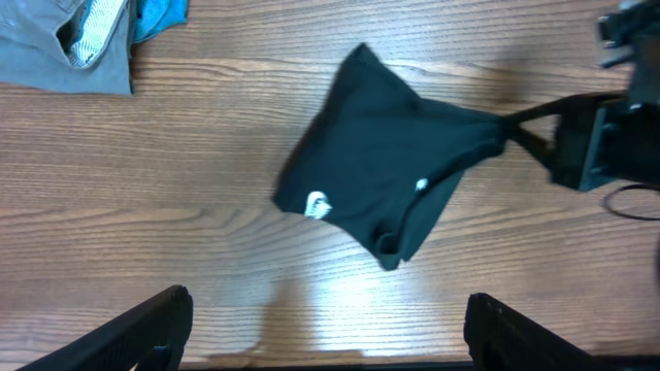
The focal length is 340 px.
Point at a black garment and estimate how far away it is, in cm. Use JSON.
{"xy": [390, 145], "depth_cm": 36.6}
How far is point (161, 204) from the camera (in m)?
0.373
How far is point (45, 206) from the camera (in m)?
0.366
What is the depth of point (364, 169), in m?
0.366
